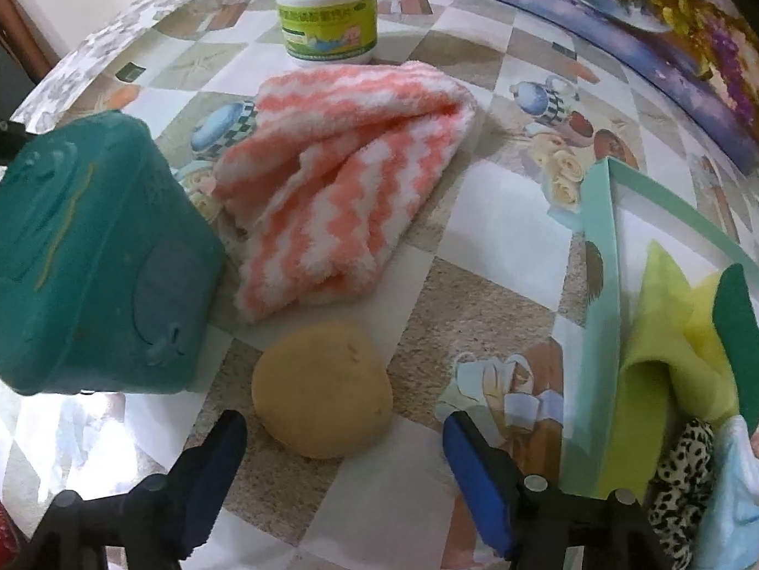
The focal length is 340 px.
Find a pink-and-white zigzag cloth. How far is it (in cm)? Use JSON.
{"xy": [349, 149], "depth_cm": 12.4}
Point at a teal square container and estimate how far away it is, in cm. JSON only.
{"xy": [87, 283], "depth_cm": 5.9}
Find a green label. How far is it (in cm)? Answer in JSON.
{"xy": [318, 40], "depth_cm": 13.7}
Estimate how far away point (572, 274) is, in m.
0.128
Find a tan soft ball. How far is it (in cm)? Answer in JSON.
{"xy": [322, 387], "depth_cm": 10.9}
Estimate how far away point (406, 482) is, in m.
0.115
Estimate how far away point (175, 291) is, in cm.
10.0
